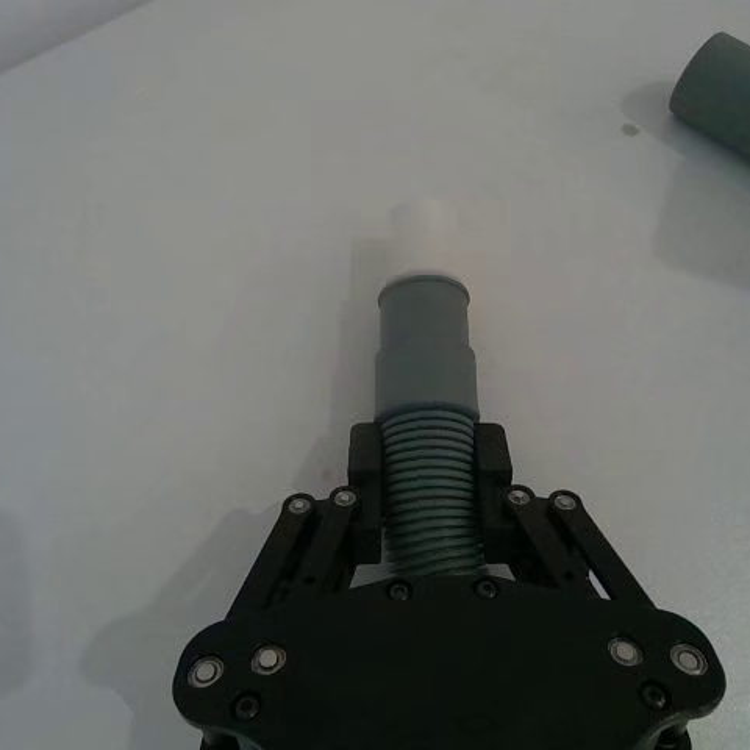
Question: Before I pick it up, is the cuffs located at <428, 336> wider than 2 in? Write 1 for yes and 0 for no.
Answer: 0

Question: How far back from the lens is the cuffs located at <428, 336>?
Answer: 5.9 in

